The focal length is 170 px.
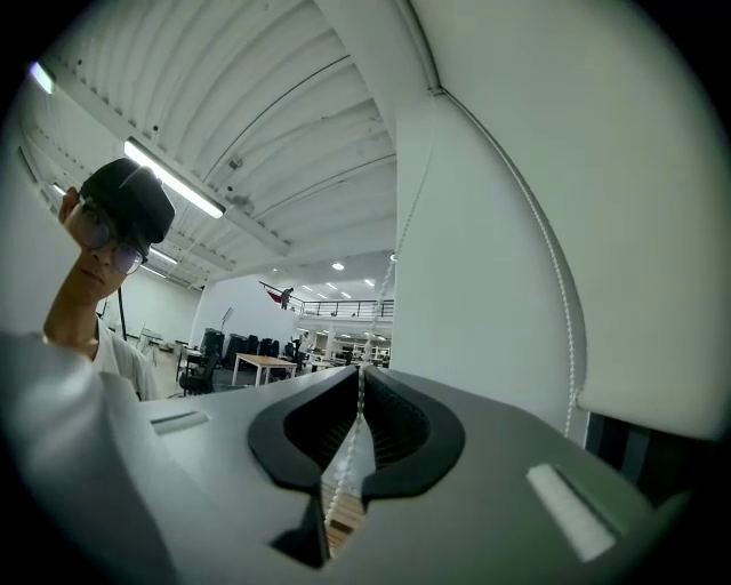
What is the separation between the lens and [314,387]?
0.075 meters

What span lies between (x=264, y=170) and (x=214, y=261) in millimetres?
2538

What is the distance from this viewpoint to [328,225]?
181.3cm

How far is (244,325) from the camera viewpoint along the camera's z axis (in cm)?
364.9

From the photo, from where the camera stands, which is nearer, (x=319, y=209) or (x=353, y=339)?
(x=319, y=209)

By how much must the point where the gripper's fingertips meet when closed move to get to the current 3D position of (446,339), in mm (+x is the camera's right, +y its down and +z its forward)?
(92, 6, 64)

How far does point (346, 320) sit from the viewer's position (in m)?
4.403

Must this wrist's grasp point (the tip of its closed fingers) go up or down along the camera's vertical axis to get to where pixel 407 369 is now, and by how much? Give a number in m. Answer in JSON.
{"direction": "down", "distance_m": 0.041}

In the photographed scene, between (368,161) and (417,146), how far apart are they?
3.225 feet

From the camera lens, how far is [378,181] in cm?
124.2

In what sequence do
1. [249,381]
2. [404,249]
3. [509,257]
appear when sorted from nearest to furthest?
[509,257]
[404,249]
[249,381]

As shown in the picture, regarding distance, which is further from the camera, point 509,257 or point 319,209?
point 319,209

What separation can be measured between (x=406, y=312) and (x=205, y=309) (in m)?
4.820

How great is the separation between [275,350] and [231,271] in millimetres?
2283

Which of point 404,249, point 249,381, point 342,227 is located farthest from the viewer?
point 249,381

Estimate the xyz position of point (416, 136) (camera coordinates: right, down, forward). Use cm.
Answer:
(12.2, -35.9, 33.4)

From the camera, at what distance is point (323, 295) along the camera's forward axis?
14.416 ft

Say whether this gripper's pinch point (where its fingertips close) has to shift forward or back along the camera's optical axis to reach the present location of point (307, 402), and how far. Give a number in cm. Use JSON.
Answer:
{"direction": "back", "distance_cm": 4.3}

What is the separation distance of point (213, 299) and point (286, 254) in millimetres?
2814

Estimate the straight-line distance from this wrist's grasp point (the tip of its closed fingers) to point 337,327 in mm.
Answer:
4488

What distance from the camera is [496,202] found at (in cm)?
19.3

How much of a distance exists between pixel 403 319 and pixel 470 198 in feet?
0.653

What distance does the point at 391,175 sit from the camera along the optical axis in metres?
1.180

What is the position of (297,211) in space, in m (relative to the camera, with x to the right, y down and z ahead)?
(-0.709, -0.754, 1.645)

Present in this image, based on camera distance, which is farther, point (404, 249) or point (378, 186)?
point (378, 186)

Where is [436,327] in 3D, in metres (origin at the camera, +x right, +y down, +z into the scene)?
(0.078, 0.047, 0.180)

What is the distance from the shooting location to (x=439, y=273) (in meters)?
0.200
